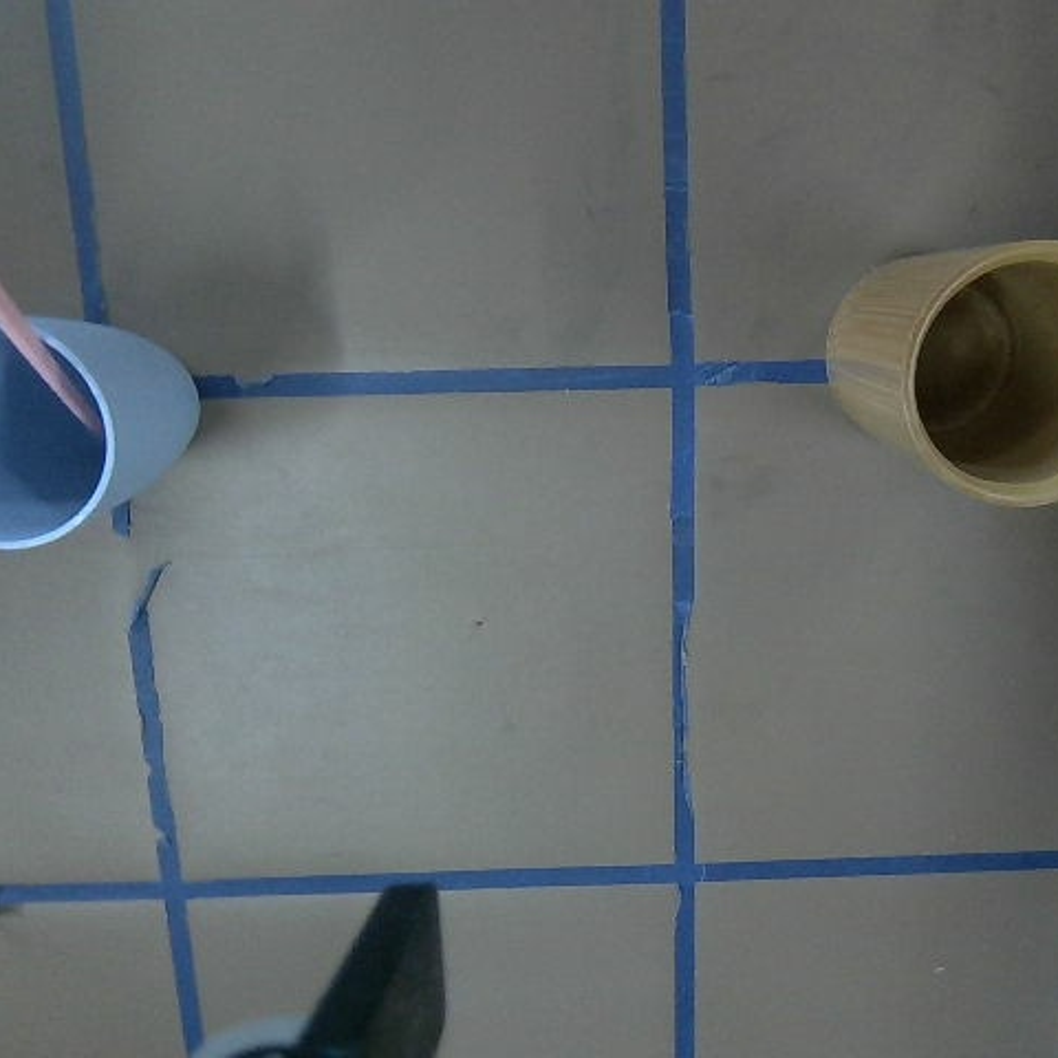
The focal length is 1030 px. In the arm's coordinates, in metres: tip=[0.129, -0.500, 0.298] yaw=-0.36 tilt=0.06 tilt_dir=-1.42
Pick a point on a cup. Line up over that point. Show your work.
Cup: pixel (49, 430)
Spot straight below the gripper: (676, 546)
Gap right in the image ≈ -0.253 m
Gap up in the image ≈ 0.061 m
Image right, in the arm's axes = (cos(yaw), sin(yaw)) = (cos(-0.36), sin(-0.36)) = (0.936, -0.352)
Image up, in the arm's axes = (-sin(yaw), cos(yaw)) = (0.352, 0.936)
Move = gap right × image right + gap up × image up = -0.253 × (0.936, -0.352) + 0.061 × (0.352, 0.936) = (-0.215, 0.146) m
Target = tip + move = (0.129, -0.500) + (-0.215, 0.146) = (-0.086, -0.354) m
Distance to move = √((-0.215)² + 0.146²) = 0.260 m
Lined up to begin with (within 0.02 m)? 0.260 ≥ 0.02, so no
